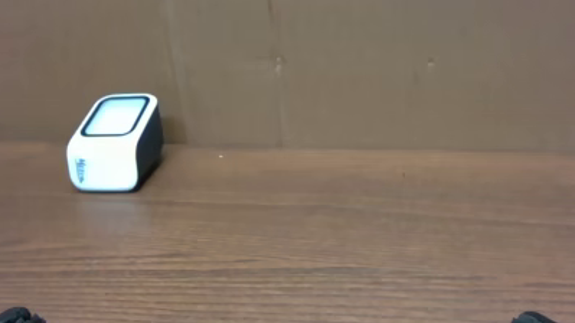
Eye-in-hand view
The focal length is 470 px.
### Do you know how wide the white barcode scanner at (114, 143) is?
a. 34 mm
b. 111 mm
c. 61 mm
b. 111 mm

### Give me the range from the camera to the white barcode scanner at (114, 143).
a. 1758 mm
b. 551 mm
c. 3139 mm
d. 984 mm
b. 551 mm

